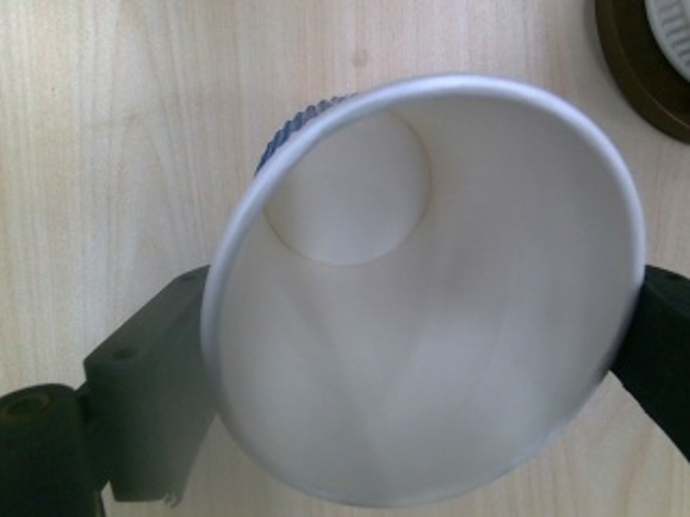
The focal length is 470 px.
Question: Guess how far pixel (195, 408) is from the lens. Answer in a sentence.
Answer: The depth of pixel (195, 408) is 7.7 centimetres.

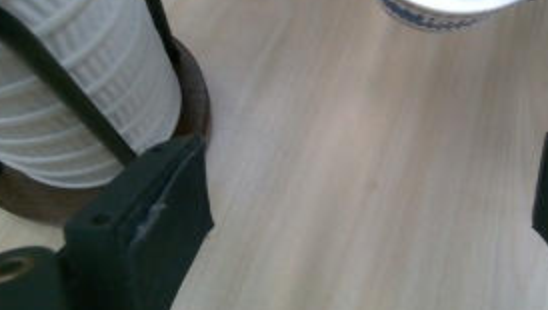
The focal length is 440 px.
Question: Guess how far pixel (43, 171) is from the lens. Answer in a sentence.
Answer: The depth of pixel (43, 171) is 17.9 centimetres.

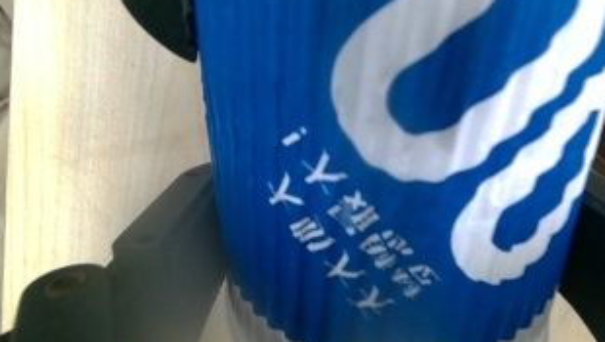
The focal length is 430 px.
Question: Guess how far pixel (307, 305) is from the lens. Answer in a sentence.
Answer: The depth of pixel (307, 305) is 5.5 centimetres.

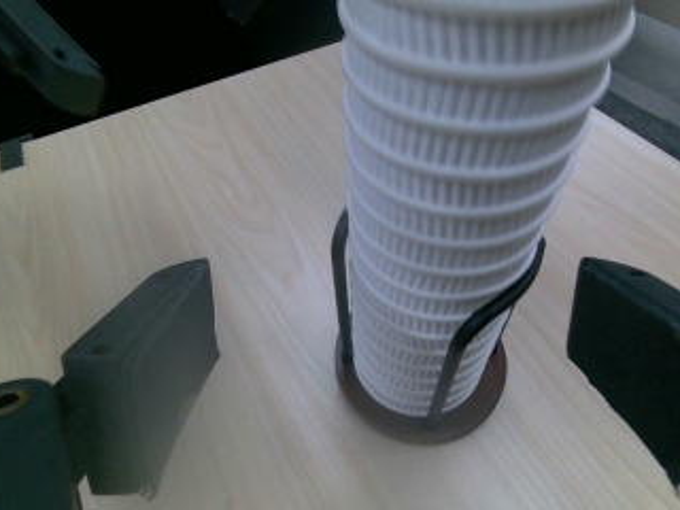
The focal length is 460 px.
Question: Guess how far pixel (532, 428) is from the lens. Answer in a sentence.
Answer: The depth of pixel (532, 428) is 27.0 centimetres.

